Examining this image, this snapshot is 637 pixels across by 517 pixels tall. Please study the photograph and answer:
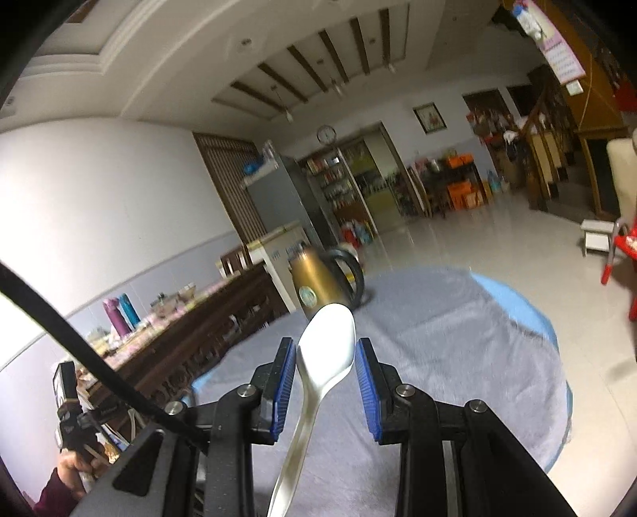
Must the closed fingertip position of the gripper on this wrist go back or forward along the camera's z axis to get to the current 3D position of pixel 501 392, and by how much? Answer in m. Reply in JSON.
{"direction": "forward", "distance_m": 0.099}

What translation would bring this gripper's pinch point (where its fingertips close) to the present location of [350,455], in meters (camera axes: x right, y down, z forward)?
(0.036, 0.193, 0.133)

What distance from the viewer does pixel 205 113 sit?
7.201ft

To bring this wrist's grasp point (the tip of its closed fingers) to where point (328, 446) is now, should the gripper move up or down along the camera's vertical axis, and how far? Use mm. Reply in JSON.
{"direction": "down", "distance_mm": 199}

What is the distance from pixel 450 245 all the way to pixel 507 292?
2.221m

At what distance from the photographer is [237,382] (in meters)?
0.568

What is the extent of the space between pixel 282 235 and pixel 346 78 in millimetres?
2834

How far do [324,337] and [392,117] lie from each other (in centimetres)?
482.4

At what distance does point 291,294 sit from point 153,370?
1563 millimetres

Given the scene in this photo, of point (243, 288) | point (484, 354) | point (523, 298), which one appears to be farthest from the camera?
point (243, 288)

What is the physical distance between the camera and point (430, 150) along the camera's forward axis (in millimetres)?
3712

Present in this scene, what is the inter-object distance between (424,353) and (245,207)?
9.936ft

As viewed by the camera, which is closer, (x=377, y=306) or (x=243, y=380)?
(x=243, y=380)

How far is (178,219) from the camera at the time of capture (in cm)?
190.9

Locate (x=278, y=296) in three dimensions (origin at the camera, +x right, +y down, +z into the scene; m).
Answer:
(-0.218, 0.080, 1.216)

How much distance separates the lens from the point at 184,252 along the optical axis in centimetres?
190.1

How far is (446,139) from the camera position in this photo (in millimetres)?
3539

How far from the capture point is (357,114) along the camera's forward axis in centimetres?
377.4

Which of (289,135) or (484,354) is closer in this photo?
(484,354)

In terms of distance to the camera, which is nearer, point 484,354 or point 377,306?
point 484,354

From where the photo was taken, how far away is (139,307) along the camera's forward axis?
1.353m

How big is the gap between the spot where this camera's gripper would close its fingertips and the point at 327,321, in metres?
0.016

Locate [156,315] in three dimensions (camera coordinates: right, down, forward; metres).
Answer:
(-0.770, 0.159, 0.944)

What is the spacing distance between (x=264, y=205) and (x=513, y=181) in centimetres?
427.8

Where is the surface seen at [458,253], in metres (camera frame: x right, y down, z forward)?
(1.295, -0.263, 2.082)

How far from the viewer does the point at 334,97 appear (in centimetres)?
345.6

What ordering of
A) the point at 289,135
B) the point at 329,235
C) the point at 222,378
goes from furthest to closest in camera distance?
the point at 289,135
the point at 329,235
the point at 222,378
